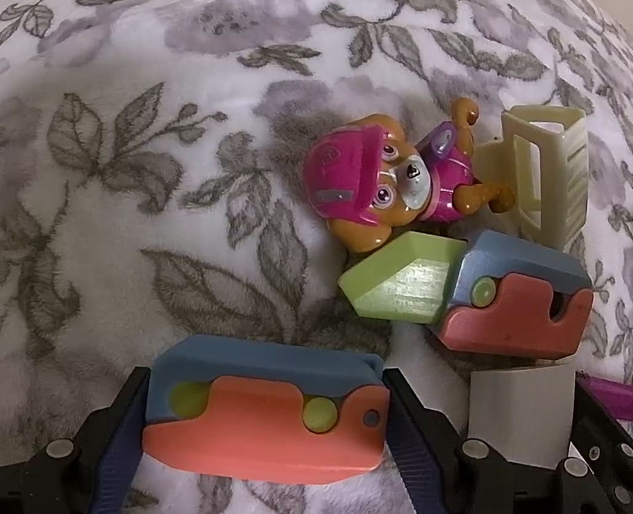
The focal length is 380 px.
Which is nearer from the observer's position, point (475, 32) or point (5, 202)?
point (5, 202)

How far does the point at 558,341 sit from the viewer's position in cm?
12.0

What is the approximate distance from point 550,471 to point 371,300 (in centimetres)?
7.2

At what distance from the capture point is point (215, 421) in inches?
3.61

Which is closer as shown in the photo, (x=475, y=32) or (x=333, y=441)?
(x=333, y=441)

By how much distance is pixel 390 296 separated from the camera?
11.3cm

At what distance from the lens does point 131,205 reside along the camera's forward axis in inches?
4.95

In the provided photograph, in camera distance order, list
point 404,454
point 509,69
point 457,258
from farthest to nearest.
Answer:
point 509,69 > point 457,258 > point 404,454

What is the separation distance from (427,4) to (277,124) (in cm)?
13.3

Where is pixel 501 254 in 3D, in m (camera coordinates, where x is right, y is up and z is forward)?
(0.063, 0.002, 0.118)

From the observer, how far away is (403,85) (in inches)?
6.43

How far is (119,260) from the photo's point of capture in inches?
4.70

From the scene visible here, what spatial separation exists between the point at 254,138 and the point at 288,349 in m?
0.08

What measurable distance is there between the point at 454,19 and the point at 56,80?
0.22 m

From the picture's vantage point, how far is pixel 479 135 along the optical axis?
6.44 inches

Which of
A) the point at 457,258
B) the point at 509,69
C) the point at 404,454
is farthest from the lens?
the point at 509,69

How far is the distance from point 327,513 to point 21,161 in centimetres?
18.6

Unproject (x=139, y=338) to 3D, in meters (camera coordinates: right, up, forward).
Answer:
(-0.059, -0.027, 0.114)

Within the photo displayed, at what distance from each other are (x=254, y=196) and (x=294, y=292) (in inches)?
1.50

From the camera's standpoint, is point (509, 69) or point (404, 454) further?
point (509, 69)

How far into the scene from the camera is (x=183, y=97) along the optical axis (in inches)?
5.58

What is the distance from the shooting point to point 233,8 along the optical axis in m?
0.16

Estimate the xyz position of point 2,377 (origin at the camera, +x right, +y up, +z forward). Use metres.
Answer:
(-0.115, -0.044, 0.098)
